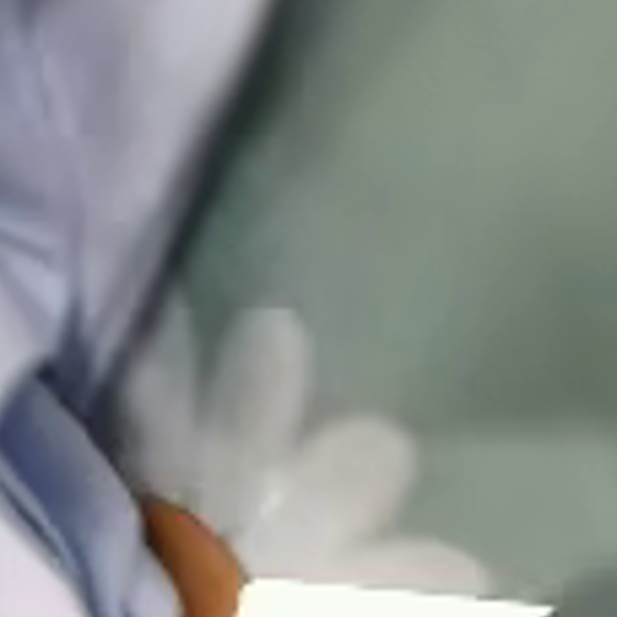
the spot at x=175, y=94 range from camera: 16.8 centimetres
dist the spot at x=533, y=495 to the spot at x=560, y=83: 5.3 centimetres
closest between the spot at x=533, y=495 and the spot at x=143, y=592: the spot at x=533, y=495
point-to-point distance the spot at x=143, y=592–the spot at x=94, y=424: 3.0 centimetres
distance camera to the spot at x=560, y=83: 14.1 centimetres
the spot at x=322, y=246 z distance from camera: 16.9 centimetres
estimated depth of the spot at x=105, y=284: 19.1 centimetres
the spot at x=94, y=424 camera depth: 21.0 centimetres
